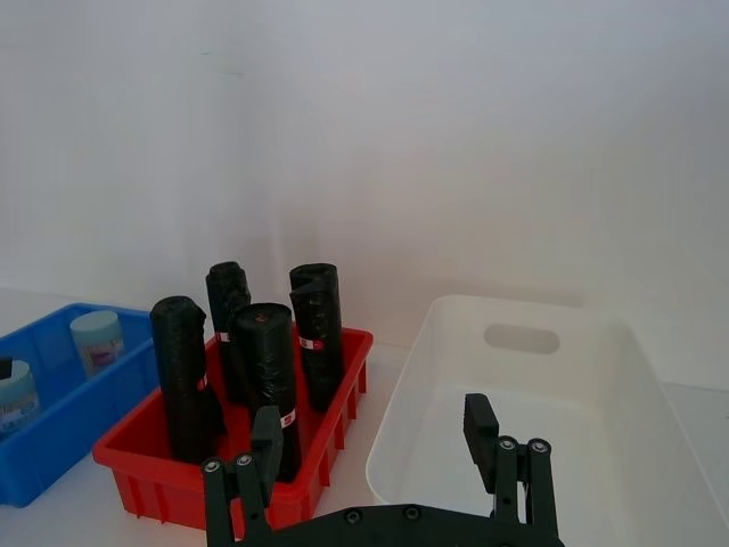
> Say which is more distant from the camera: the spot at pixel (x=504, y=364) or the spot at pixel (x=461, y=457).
spot at pixel (x=504, y=364)
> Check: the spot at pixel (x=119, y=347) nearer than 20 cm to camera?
Nope.
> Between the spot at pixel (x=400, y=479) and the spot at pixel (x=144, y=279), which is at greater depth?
spot at pixel (x=144, y=279)
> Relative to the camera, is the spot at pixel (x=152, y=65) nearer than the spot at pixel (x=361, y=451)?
Nope.
